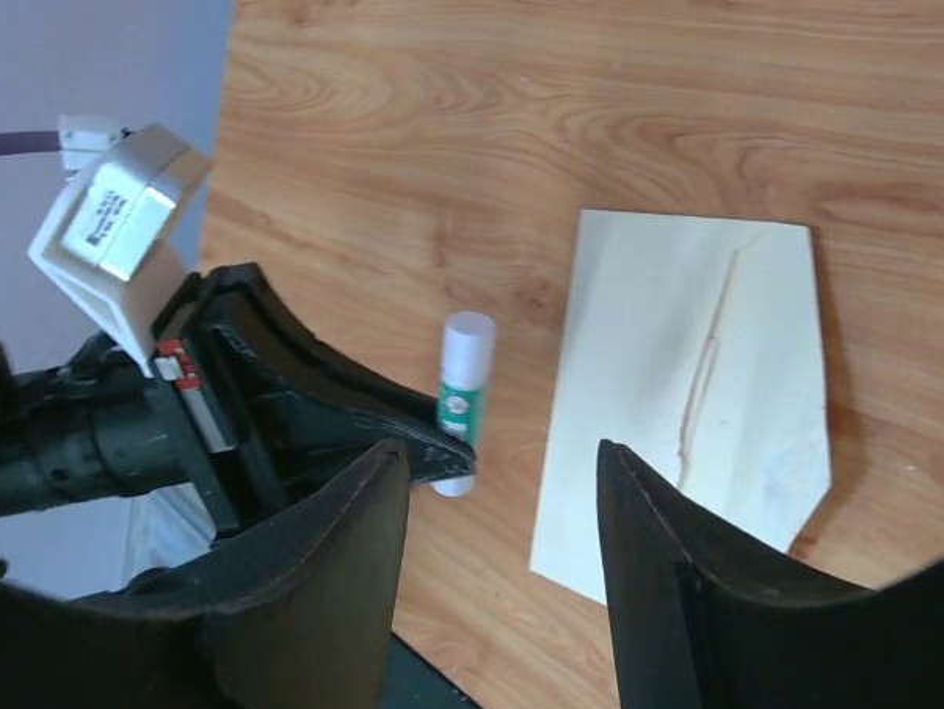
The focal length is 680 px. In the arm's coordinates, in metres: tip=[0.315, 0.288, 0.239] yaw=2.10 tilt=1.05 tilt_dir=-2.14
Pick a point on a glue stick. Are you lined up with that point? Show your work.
Glue stick: pixel (468, 328)
Going straight down, the gripper lands at: (785, 410)
Offset right in the image ≈ -0.077 m
Offset up in the image ≈ 0.036 m
Image right, in the arm's axes = (cos(yaw), sin(yaw)) = (cos(2.10), sin(2.10)) = (-0.505, 0.863)
Image up, in the arm's axes = (-sin(yaw), cos(yaw)) = (-0.863, -0.505)
Move = offset right · image right + offset up · image up = -0.077 · (-0.505, 0.863) + 0.036 · (-0.863, -0.505) = (0.008, -0.085) m
Target = tip + move = (0.315, 0.288) + (0.008, -0.085) = (0.323, 0.203) m
Length of the move = √(0.008² + (-0.085)²) = 0.085 m
Lined up (within 0.02 m)? 0.085 ≥ 0.02, so no
